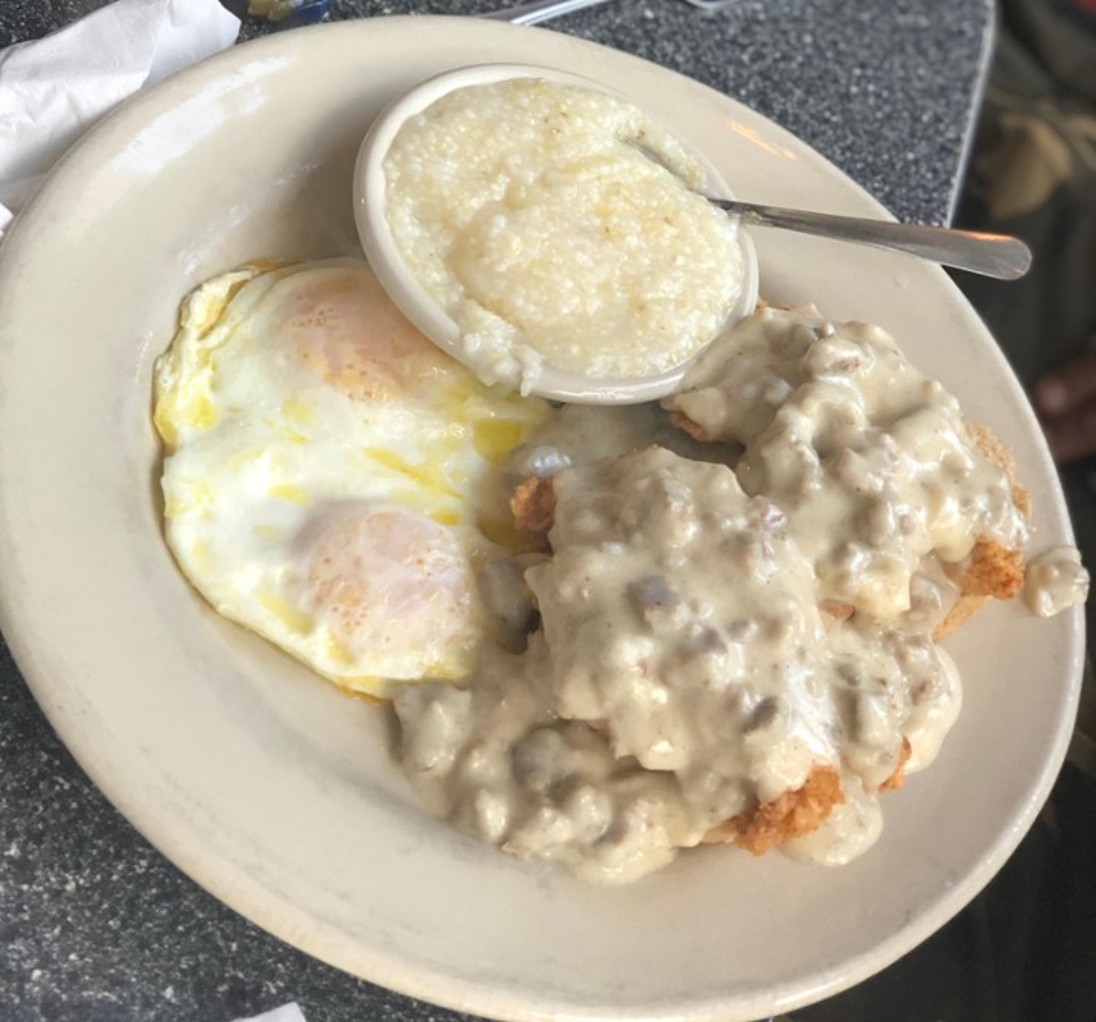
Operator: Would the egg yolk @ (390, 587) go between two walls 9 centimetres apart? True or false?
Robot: true
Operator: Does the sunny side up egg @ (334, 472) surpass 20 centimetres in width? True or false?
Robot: false
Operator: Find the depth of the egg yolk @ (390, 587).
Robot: It's roughly 40.6 centimetres from the lens.
